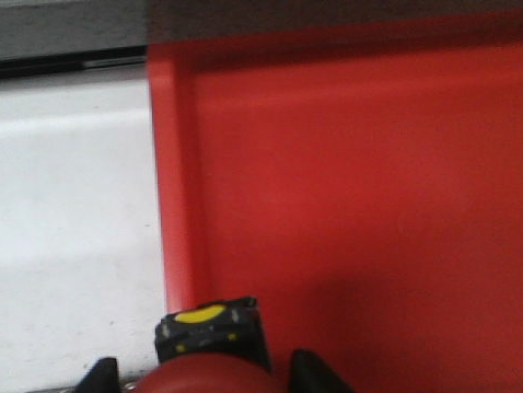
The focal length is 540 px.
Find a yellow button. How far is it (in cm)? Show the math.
Position in the image: (201, 314)
Edges: (177, 320), (224, 309)
Apparent size = √((224 - 177)² + (320 - 309)²) = 48 px
Physical size ≈ 1.0 cm
Depth = focal length × physical size / apparent size = 540 × 1.0 / 48 = 11.2 cm
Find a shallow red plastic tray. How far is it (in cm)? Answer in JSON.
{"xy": [357, 175], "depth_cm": 29.8}
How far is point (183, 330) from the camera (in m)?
0.11
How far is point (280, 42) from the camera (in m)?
0.29
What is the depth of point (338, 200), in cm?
29.7
